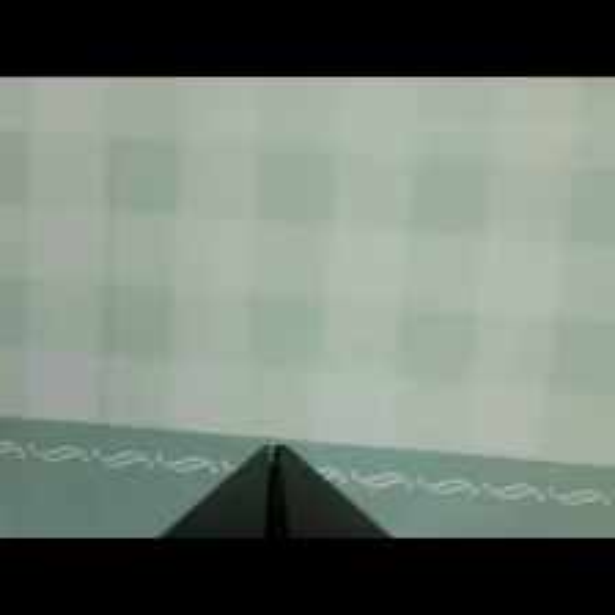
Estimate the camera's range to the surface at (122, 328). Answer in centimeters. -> 36.2 centimeters.
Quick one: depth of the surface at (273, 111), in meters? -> 0.349 meters.
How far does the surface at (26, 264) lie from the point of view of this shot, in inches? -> 14.2 inches.
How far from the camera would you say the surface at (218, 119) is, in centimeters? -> 35.0 centimeters.
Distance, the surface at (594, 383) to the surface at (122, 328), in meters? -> 0.270 meters.
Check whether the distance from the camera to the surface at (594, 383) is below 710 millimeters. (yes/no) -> Yes.
